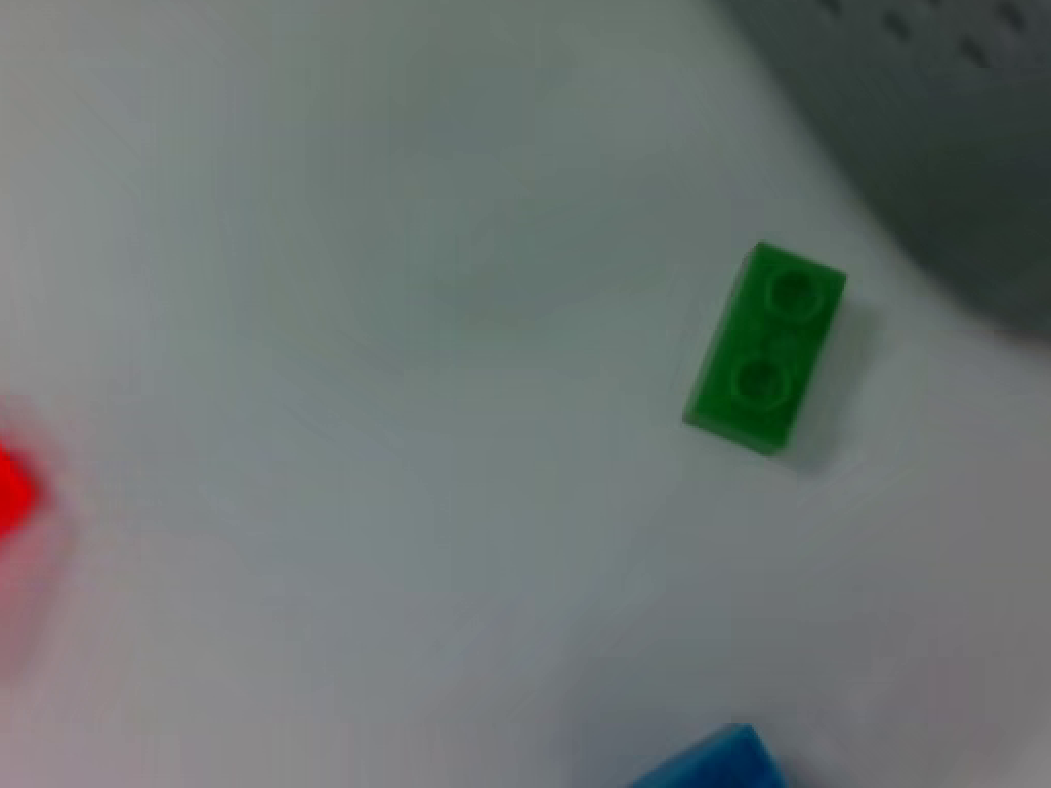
### To get the green block at (757, 373) out of the picture by the shortest sideways route, do I slide it right or left?
right

### Scanning the photo bottom row first and moving up, which gets encountered later, the green block at (757, 373) or the blue block at (734, 758)?
the green block

### If every pixel's y were replaced by height minus y, which side would the green block at (757, 373) land on, right or left?
right

